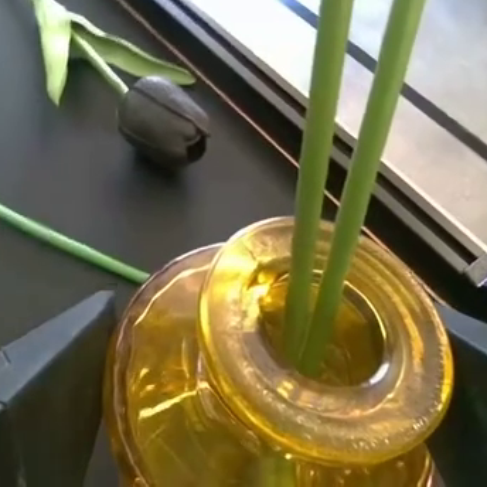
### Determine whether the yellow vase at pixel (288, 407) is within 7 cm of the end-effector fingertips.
Yep

